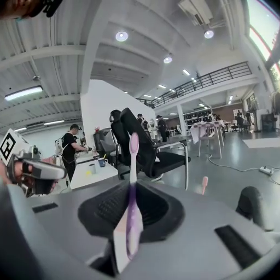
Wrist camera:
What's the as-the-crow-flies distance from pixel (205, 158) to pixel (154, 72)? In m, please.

6.24

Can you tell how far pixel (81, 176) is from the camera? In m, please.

0.66

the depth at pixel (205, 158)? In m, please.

1.56

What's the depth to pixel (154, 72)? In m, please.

4.93

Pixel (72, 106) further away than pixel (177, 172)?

Yes.

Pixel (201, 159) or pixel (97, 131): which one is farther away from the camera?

pixel (97, 131)

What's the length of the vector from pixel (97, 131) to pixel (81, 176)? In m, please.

1.62

